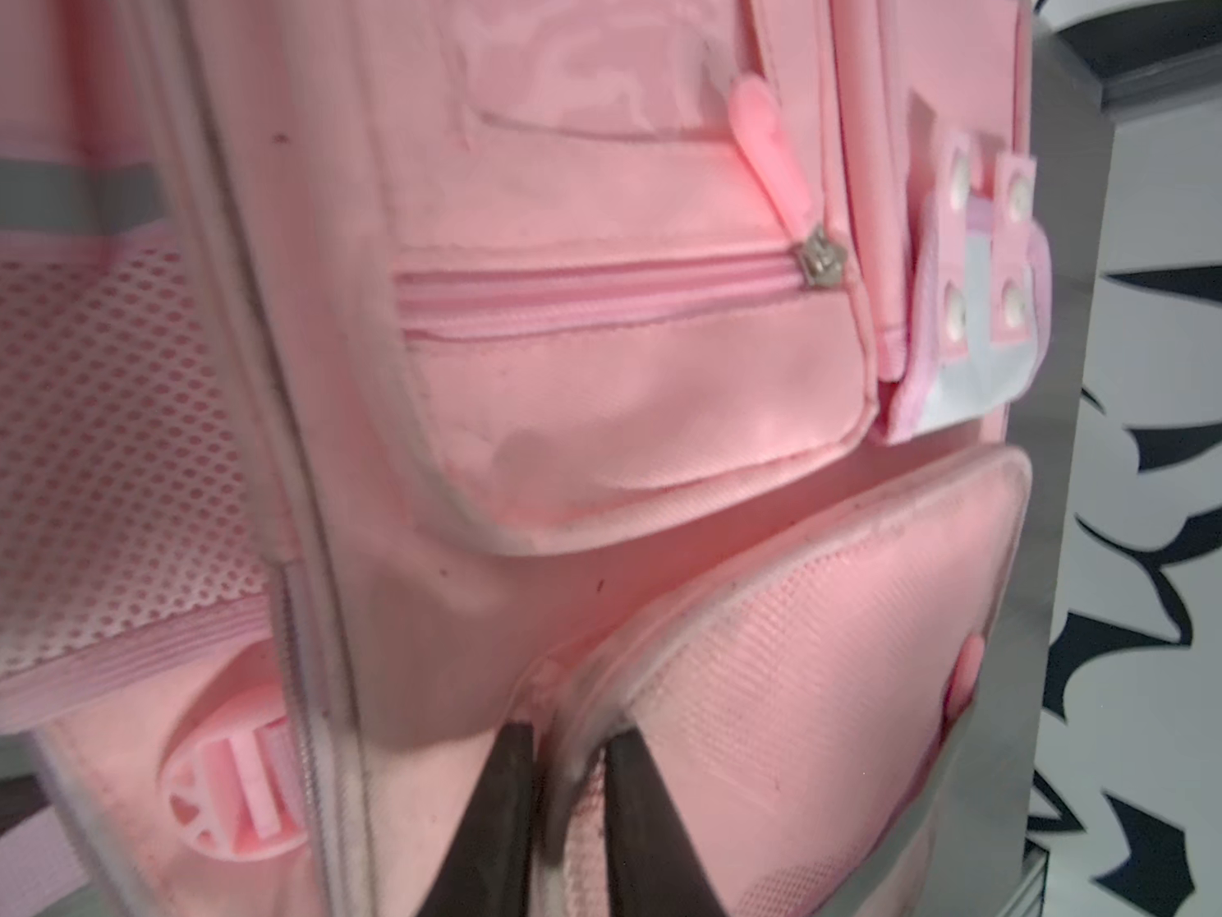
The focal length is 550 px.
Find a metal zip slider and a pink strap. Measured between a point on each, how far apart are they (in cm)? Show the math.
Metal zip slider: pixel (820, 255), depth ≈ 11.9 cm
Pink strap: pixel (21, 874), depth ≈ 13.0 cm
Difference in the image plane ≈ 22.6 cm
Depth difference = 13.0 − 11.9 = 1.1 cm
Straight-line distance = √(difference in the image plane² + depth difference²) = √(22.6² + 1.1²) = 22.6 cm
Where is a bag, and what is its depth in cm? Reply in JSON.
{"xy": [585, 340], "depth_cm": 8.9}
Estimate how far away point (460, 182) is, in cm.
7.8
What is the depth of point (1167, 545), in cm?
52.1
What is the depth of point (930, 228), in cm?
14.3
